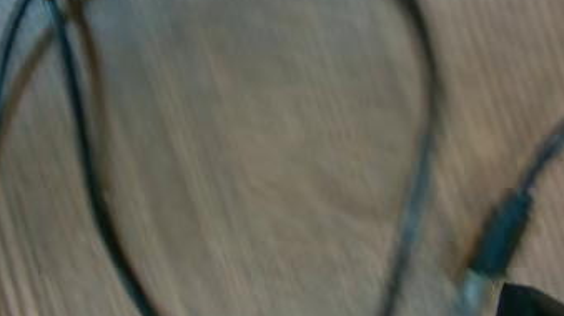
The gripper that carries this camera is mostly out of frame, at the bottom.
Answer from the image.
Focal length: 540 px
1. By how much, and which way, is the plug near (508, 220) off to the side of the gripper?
6.8cm right
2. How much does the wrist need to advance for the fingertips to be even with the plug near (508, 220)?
Approximately 4.4cm
